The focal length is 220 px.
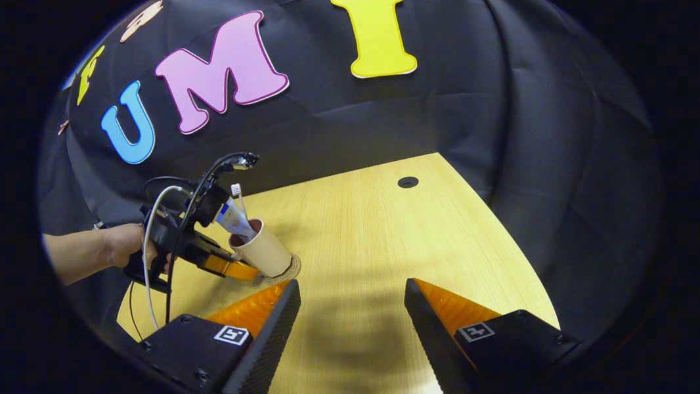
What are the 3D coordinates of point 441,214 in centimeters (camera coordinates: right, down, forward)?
(18.6, 4.1, 39.9)

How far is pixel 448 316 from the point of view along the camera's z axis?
0.286 feet

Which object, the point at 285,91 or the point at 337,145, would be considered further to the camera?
the point at 337,145

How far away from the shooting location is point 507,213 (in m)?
0.566

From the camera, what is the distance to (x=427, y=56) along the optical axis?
38.3cm

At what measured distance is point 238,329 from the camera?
6.9 centimetres

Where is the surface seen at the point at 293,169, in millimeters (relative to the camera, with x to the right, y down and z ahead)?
(-170, -94, 619)

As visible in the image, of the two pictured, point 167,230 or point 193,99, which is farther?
point 193,99

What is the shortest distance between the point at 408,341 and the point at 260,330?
0.735ft

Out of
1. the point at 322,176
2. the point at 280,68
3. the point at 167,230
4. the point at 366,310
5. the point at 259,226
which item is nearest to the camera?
the point at 167,230

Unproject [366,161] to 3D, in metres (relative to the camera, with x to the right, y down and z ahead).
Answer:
(0.050, -0.118, 0.615)

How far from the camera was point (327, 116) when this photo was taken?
0.503m

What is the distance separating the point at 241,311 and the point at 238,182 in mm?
639

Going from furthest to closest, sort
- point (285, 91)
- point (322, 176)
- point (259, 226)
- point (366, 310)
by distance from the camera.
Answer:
1. point (322, 176)
2. point (285, 91)
3. point (259, 226)
4. point (366, 310)

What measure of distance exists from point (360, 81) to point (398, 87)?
0.098 metres

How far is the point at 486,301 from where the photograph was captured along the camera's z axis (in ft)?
0.717

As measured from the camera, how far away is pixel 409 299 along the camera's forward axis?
13.0cm

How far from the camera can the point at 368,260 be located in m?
0.350

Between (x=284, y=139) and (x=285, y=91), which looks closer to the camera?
(x=285, y=91)

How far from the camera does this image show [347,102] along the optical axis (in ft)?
1.567

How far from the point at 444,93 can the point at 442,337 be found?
581 millimetres

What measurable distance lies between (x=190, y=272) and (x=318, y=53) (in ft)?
2.269

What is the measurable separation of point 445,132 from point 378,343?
0.593 m
